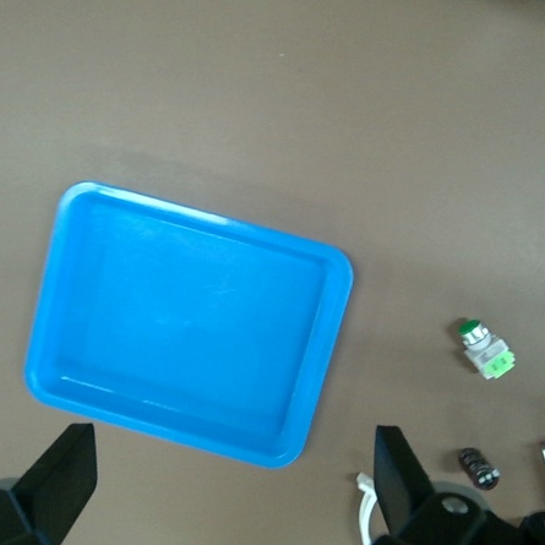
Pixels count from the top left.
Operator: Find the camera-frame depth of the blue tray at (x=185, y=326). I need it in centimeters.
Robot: 55.8 cm
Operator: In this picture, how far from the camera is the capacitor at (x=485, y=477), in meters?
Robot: 0.520 m
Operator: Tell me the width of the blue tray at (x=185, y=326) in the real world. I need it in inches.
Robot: 13.1 in
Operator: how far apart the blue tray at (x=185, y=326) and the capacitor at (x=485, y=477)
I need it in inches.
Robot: 14.8 in
